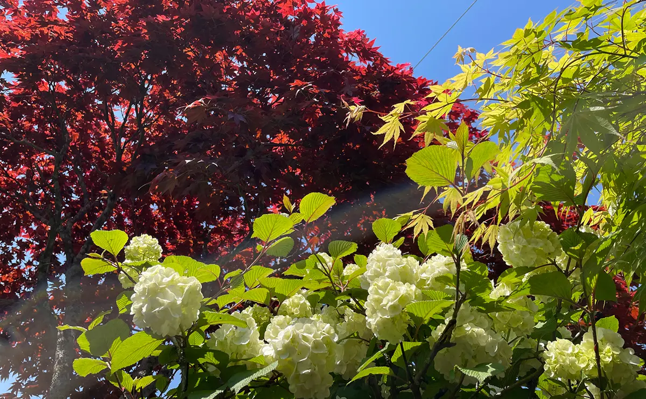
Operator: The spot at pixel (x=143, y=249) and the white flower ball at (x=469, y=344): which one is nearer to the camera?
Robot: the white flower ball at (x=469, y=344)
Operator: The spot at pixel (x=539, y=257) and the serrated green leaf at (x=133, y=350): which one is nearer to the camera?
Robot: the serrated green leaf at (x=133, y=350)
Operator: The spot at pixel (x=583, y=130) and the veined green leaf at (x=433, y=166): which one is nearer to the camera?
Robot: the veined green leaf at (x=433, y=166)
Operator: How far away from the viewer does the spot at pixel (x=629, y=82) sit? Roughly is fine.
Robot: about 72 centimetres
Operator: Please determine how far apart the veined green leaf at (x=433, y=166) and the white flower ball at (x=469, y=344) are. Roughly is fine.
Robot: about 23 centimetres
Operator: How far do you reckon the spot at pixel (x=629, y=82) is from the spot at pixel (x=539, y=257)? Roughly is fine.
Robot: about 29 centimetres
